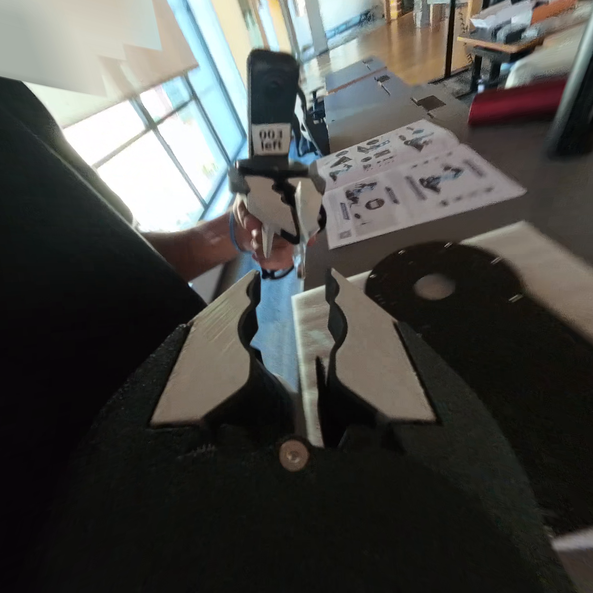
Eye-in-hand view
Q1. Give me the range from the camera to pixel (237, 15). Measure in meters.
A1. 3.423 meters

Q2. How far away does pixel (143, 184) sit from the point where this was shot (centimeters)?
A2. 211.4 centimeters

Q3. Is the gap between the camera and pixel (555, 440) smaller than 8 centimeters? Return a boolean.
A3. false

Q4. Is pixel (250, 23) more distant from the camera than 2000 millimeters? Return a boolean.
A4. true

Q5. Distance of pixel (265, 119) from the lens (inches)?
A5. 9.4 inches

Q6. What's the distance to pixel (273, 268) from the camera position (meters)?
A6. 0.289 meters

